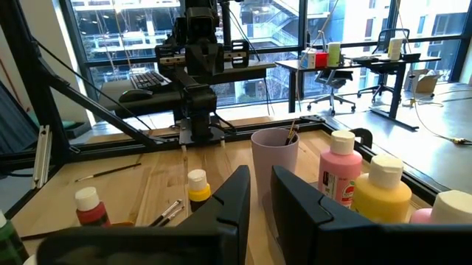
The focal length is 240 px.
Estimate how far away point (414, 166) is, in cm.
201.7
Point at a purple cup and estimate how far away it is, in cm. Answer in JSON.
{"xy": [273, 154], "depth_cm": 35.0}
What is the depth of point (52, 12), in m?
2.67
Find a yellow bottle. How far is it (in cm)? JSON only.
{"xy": [382, 193], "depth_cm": 21.6}
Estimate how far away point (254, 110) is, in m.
3.57
